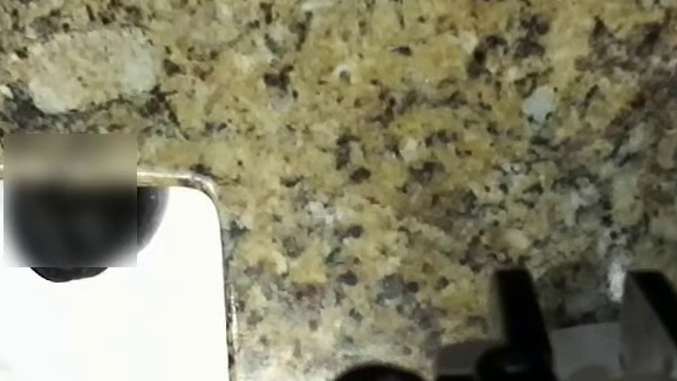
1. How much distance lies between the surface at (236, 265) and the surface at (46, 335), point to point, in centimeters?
29.8 centimeters
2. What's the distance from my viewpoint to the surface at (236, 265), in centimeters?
35.7 centimeters
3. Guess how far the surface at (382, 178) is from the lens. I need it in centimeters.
32.9 centimeters
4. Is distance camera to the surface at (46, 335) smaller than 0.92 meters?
Yes
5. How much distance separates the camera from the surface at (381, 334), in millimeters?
340 millimeters
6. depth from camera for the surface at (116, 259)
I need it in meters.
0.546 meters
